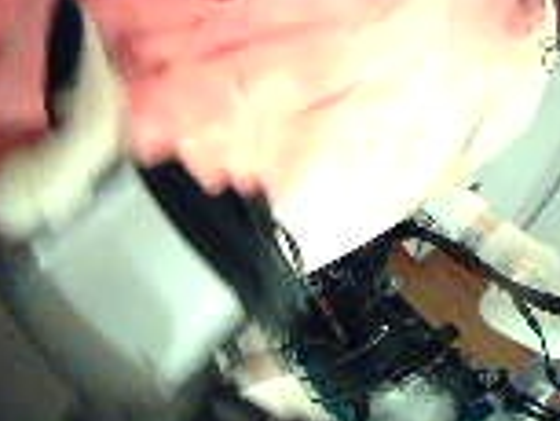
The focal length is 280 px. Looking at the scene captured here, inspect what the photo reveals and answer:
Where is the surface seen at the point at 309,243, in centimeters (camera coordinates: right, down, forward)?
(3.6, 4.3, 37.0)

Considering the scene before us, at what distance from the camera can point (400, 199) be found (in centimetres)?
40.8

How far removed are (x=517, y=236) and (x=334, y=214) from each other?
0.36m

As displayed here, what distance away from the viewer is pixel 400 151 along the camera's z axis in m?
0.31

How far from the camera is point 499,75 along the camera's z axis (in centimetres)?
29.9

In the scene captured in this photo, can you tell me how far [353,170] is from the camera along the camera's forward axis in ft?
0.96

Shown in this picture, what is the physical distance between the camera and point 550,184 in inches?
37.04

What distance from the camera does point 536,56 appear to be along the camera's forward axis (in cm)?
32.7

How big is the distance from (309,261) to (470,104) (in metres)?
0.32

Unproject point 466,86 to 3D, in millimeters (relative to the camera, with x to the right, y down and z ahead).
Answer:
(235, -135, 275)

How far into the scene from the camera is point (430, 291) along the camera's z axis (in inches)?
62.89

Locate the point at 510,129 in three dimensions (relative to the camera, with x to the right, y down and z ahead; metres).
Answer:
(0.512, -0.129, 0.481)

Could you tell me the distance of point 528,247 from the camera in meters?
0.40

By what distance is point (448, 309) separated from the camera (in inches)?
59.71
